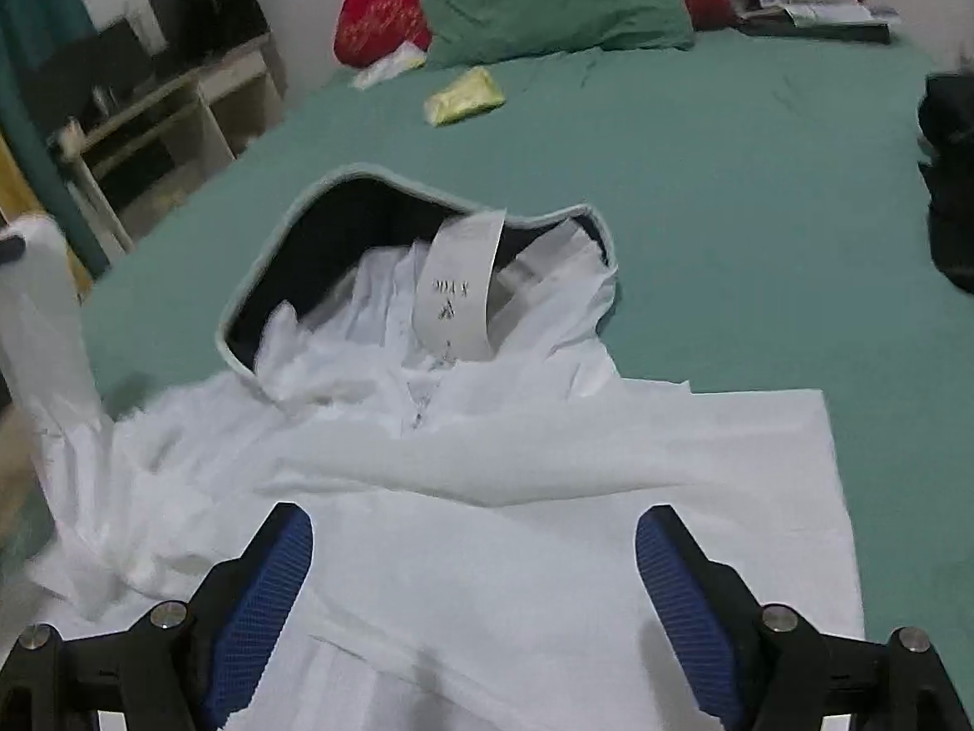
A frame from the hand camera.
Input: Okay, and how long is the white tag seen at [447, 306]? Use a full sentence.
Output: Lengthwise, the white tag seen at [447, 306] comes in at around 7.9 centimeters.
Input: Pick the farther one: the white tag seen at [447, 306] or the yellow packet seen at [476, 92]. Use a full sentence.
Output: Looking at the white tag seen at [447, 306] and the yellow packet seen at [476, 92], the one further back is the yellow packet.
